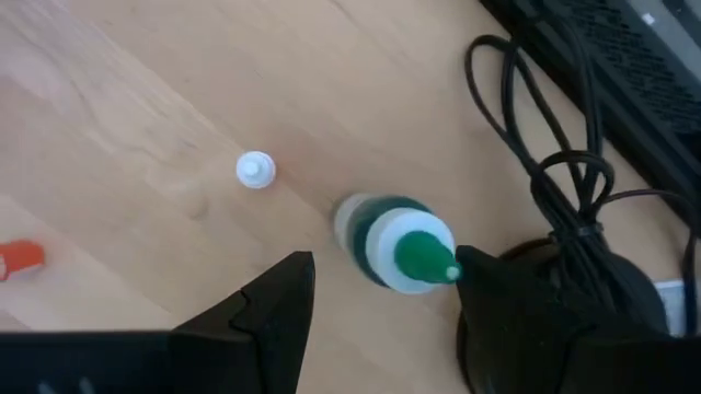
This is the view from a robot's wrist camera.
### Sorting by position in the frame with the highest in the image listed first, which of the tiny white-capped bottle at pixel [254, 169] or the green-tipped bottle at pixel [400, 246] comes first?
The tiny white-capped bottle.

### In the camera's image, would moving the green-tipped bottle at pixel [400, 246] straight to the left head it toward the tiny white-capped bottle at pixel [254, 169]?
Yes.

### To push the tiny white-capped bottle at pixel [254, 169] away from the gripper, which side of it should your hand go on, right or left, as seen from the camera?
Right.

